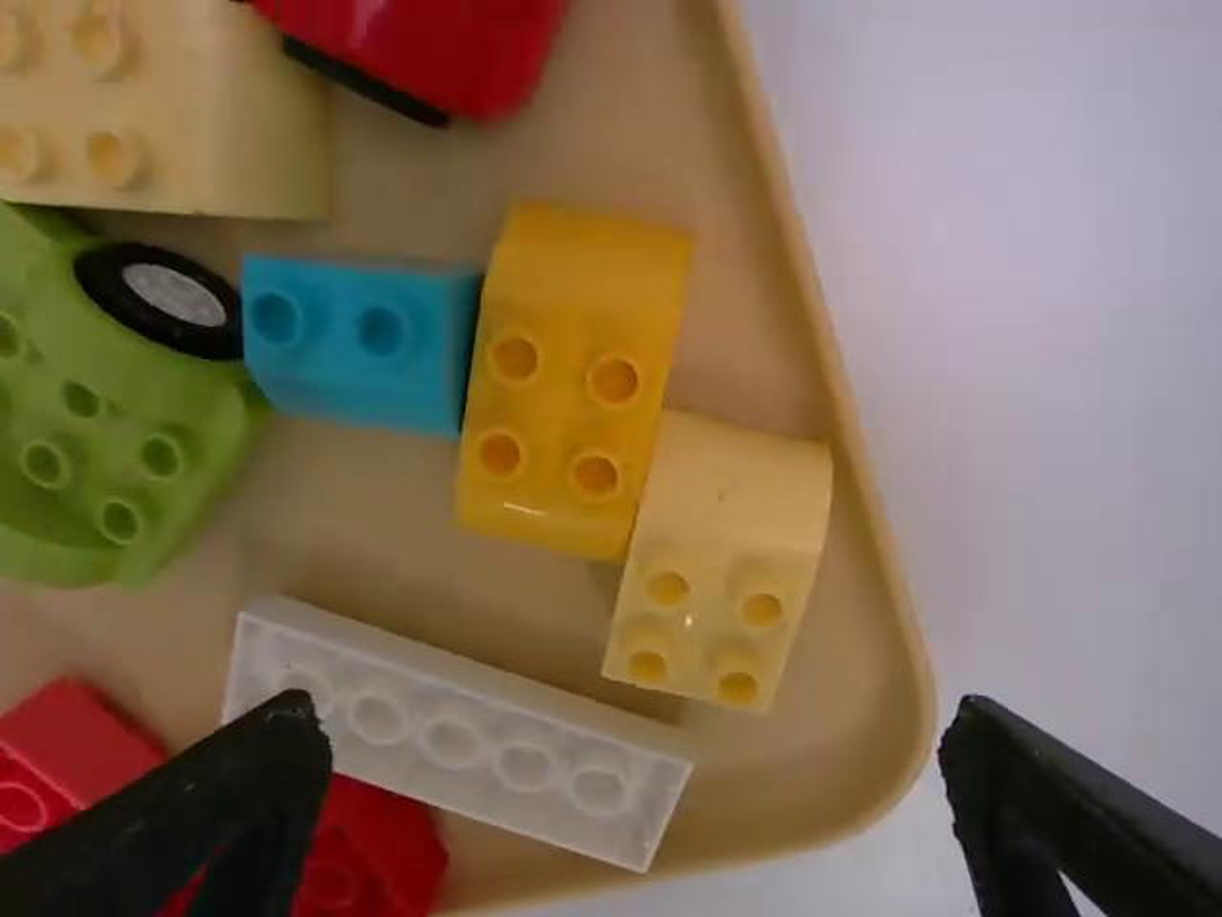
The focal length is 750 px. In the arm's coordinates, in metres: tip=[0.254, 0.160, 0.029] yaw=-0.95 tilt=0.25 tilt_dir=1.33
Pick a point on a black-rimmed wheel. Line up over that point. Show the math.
Black-rimmed wheel: at (167, 297)
Spot straight below the gripper: (665, 611)
Error right in the picture: about -0.087 m
Error up in the picture: about 0.054 m
Picture right, in the arm's axes = (cos(yaw), sin(yaw)) = (cos(-0.95), sin(-0.95)) = (0.582, -0.813)
Picture up, in the arm's axes = (-sin(yaw), cos(yaw)) = (0.813, 0.582)
Move = error right * picture right + error up * picture up = -0.087 * (0.582, -0.813) + 0.054 * (0.813, 0.582) = (-0.007, 0.102) m
New position = tip + move = (0.254, 0.160) + (-0.007, 0.102) = (0.247, 0.262) m
Distance to move = sqrt((-0.007)^2 + 0.102^2) = 0.102 m
Lined up already (within 0.02 m)? 0.102 >= 0.02, so no
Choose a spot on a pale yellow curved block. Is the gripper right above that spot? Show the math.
Pale yellow curved block: at (736, 505)
Spot straight below the gripper: (665, 611)
Error right in the picture: about 0.012 m
Error up in the picture: about 0.018 m
Picture right, in the arm's axes = (cos(yaw), sin(yaw)) = (cos(-0.95), sin(-0.95)) = (0.582, -0.813)
Picture up, in the arm's axes = (-sin(yaw), cos(yaw)) = (0.813, 0.582)
Move = error right * picture right + error up * picture up = 0.012 * (0.582, -0.813) + 0.018 * (0.813, 0.582) = (0.022, 0.001) m
New position = tip + move = (0.254, 0.160) + (0.022, 0.001) = (0.276, 0.161) m
Distance to move = sqrt(0.022^2 + 0.001^2) = 0.022 m
Lined up (within 0.02 m)? 0.022 >= 0.02, so no
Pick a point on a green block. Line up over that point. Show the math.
Green block: at (125, 430)
Spot straight below the gripper: (665, 611)
Error right in the picture: about -0.095 m
Error up in the picture: about 0.031 m
Picture right, in the arm's axes = (cos(yaw), sin(yaw)) = (cos(-0.95), sin(-0.95)) = (0.582, -0.813)
Picture up, in the arm's axes = (-sin(yaw), cos(yaw)) = (0.813, 0.582)
Move = error right * picture right + error up * picture up = -0.095 * (0.582, -0.813) + 0.031 * (0.813, 0.582) = (-0.030, 0.095) m
New position = tip + move = (0.254, 0.160) + (-0.030, 0.095) = (0.224, 0.255) m
Distance to move = sqrt((-0.030)^2 + 0.095^2) = 0.100 m
Lined up already (within 0.02 m)? 0.100 >= 0.02, so no
